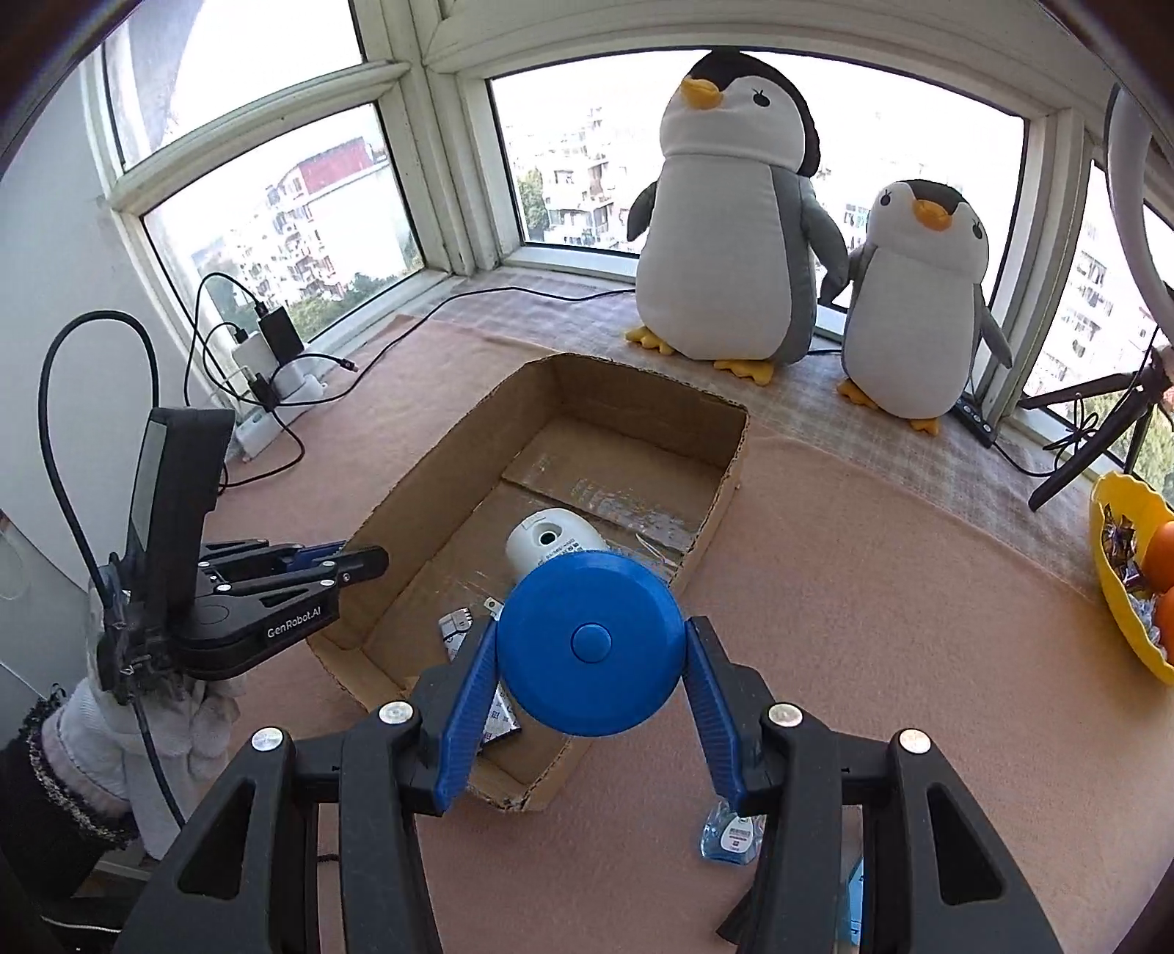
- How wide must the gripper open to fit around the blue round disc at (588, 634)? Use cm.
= 4.8
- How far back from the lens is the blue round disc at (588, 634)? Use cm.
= 10.9
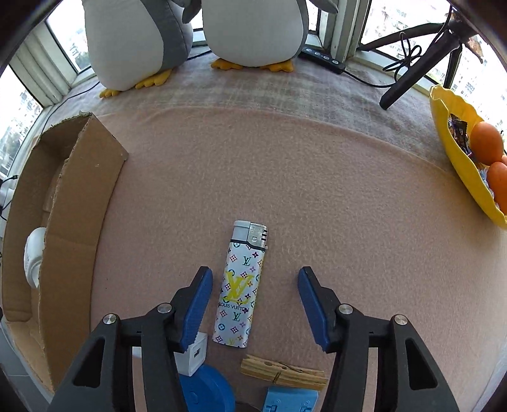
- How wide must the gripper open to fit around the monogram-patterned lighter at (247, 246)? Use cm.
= 2.2
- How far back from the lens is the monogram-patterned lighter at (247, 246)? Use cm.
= 12.0
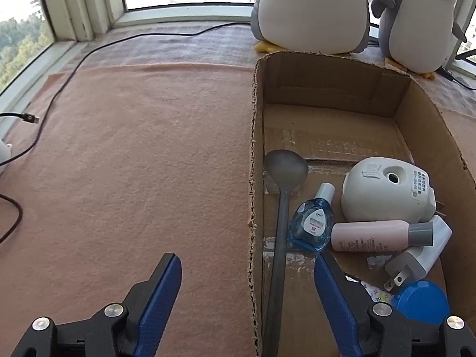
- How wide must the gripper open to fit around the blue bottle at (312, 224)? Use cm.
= 2.8
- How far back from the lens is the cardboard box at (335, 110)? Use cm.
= 26.8
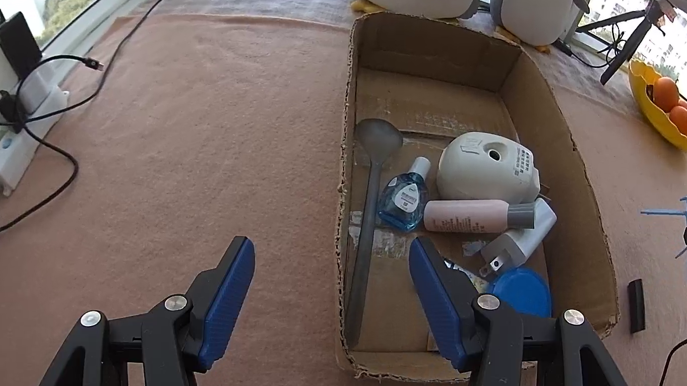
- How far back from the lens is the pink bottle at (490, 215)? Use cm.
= 16.2
